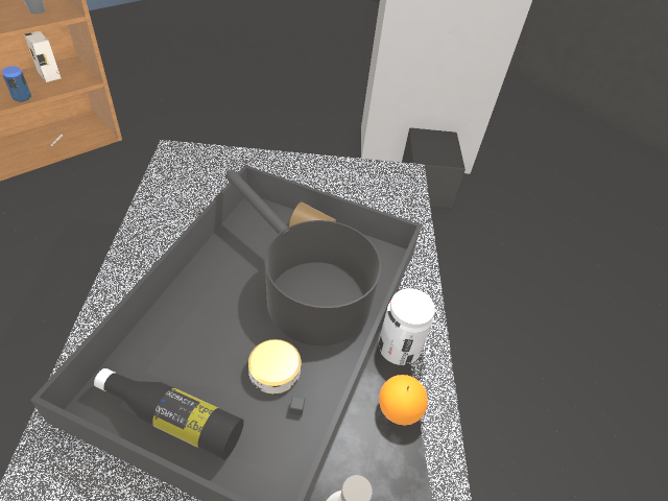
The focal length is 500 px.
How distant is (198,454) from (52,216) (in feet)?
5.57

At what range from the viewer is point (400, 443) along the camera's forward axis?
0.78 meters

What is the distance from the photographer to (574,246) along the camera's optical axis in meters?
2.22

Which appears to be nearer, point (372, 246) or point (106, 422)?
point (106, 422)

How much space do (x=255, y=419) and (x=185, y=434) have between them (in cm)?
11.2

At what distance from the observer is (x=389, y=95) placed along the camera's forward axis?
2.21m

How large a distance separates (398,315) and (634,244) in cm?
193.3

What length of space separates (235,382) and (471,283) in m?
1.40

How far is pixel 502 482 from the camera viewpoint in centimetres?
149.8

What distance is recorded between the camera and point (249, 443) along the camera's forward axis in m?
0.76

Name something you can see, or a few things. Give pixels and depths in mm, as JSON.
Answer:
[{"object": "jar", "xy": [406, 326], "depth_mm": 791}, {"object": "pot", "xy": [316, 276], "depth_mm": 985}, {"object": "bottle", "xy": [175, 412], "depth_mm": 719}, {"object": "can", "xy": [275, 366], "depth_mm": 808}]

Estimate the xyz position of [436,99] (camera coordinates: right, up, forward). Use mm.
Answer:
(452, 663, 2219)

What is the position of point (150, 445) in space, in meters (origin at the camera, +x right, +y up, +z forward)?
(-0.269, -0.286, 0.743)

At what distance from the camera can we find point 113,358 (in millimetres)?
832

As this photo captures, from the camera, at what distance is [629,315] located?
77.94 inches

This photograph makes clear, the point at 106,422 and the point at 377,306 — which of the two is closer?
the point at 106,422

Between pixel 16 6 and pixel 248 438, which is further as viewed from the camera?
pixel 16 6

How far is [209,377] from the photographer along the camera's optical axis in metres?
0.82
